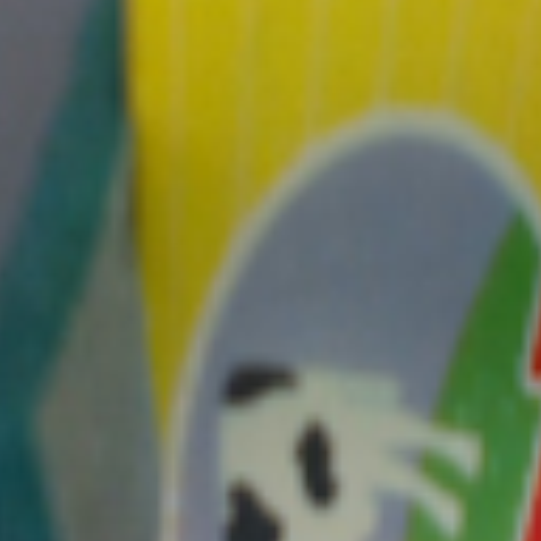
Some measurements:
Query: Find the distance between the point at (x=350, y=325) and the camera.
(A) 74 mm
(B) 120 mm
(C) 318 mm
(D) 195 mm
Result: (A) 74 mm
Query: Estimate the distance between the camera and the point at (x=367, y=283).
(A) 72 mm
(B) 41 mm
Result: (A) 72 mm
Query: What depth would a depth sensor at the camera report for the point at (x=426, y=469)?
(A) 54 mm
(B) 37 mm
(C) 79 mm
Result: (C) 79 mm
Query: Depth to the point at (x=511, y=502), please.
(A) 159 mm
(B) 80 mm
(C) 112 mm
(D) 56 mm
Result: (B) 80 mm
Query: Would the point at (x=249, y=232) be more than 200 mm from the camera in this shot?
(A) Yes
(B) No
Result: (B) No
